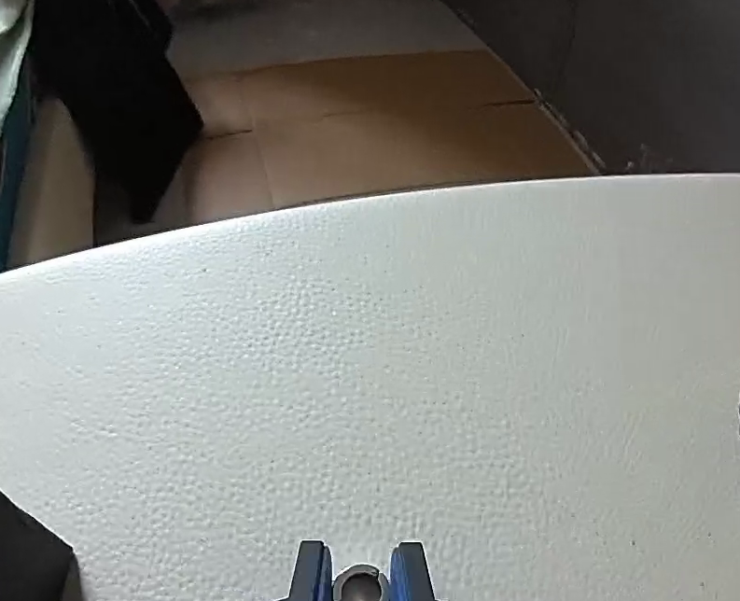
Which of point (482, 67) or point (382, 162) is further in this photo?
point (482, 67)

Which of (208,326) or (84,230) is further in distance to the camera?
(84,230)

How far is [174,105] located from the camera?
84.4cm

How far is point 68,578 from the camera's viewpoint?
0.111 m

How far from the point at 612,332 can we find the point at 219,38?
4.209 feet

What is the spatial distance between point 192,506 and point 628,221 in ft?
0.576

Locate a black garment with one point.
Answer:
[83, 6]

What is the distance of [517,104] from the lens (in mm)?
1066

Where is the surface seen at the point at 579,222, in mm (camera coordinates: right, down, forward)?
(74, -30, 196)

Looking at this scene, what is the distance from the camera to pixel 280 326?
0.160 meters

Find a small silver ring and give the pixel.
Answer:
[360,592]

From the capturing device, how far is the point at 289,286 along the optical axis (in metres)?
0.169

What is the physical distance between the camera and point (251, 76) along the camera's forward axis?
1.092m

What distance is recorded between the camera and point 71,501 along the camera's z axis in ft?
0.405

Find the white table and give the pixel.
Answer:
(447, 361)

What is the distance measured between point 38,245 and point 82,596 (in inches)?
16.31

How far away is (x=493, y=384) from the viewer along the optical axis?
0.152 meters

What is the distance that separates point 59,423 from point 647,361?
0.171 meters

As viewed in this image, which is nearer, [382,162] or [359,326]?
[359,326]

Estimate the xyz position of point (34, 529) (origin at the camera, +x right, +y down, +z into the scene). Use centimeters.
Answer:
(-7.0, 4.4, 9.7)
